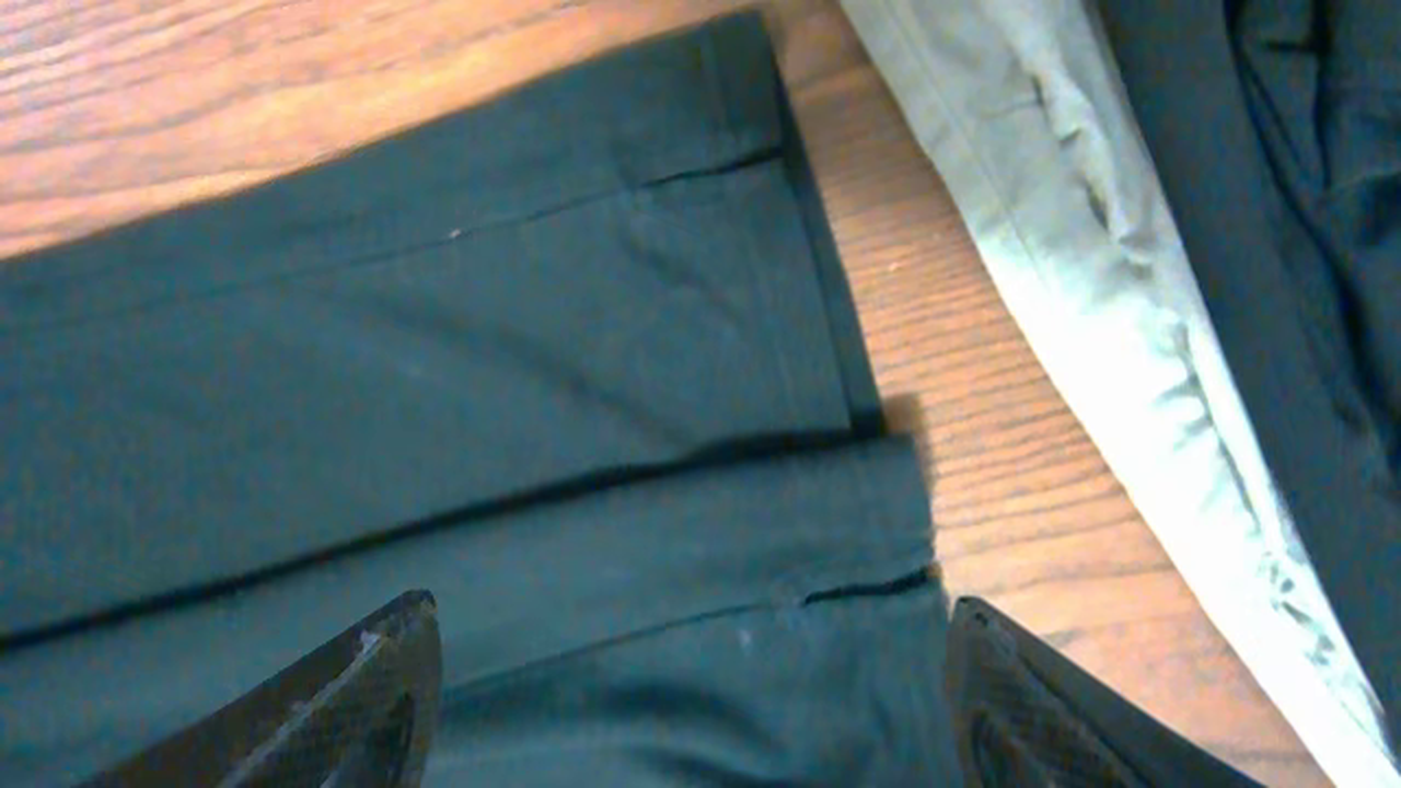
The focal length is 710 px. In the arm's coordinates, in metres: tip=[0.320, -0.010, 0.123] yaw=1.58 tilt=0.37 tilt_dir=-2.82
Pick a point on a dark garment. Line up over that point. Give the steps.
Dark garment: pixel (1261, 79)
Spot straight below the gripper: (746, 467)
Error right in the image: about 0.131 m
Error up in the image: about 0.108 m
Image right, in the arm's axes = (cos(yaw), sin(yaw)) = (cos(1.58), sin(1.58)) = (-0.009, 1.000)
Image up, in the arm's axes = (-sin(yaw), cos(yaw)) = (-1.000, -0.009)
Move = error right * image right + error up * image up = 0.131 * (-0.009, 1.000) + 0.108 * (-1.000, -0.009) = (-0.109, 0.130) m
New position = tip + move = (0.320, -0.010) + (-0.109, 0.130) = (0.211, 0.120) m
Length of the move = sqrt((-0.109)^2 + 0.130^2) = 0.170 m
Lined up before the move (within 0.02 m)? 0.170 >= 0.02, so no
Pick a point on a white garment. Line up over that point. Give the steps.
White garment: pixel (999, 68)
Spot straight below the gripper: (746, 467)
Error right in the image: about 0.071 m
Error up in the image: about 0.118 m
Image right, in the arm's axes = (cos(yaw), sin(yaw)) = (cos(1.58), sin(1.58)) = (-0.009, 1.000)
Image up, in the arm's axes = (-sin(yaw), cos(yaw)) = (-1.000, -0.009)
Move = error right * image right + error up * image up = 0.071 * (-0.009, 1.000) + 0.118 * (-1.000, -0.009) = (-0.119, 0.070) m
New position = tip + move = (0.320, -0.010) + (-0.119, 0.070) = (0.201, 0.060) m
Length of the move = sqrt((-0.119)^2 + 0.070^2) = 0.138 m
Lined up before the move (within 0.02 m)? 0.138 >= 0.02, so no
